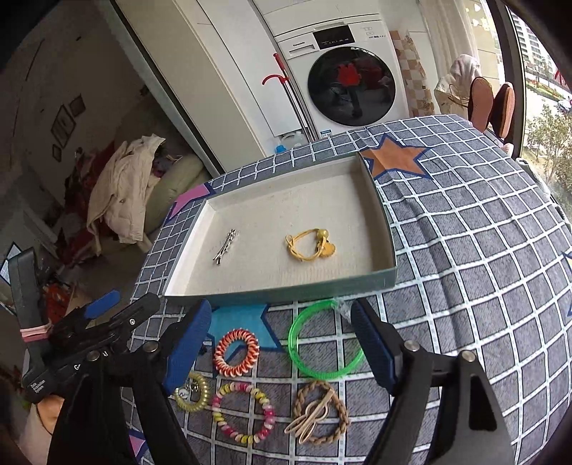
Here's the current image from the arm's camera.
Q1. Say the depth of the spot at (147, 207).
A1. 969 mm

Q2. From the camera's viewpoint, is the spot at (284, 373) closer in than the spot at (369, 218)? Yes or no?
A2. yes

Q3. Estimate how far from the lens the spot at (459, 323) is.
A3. 136 mm

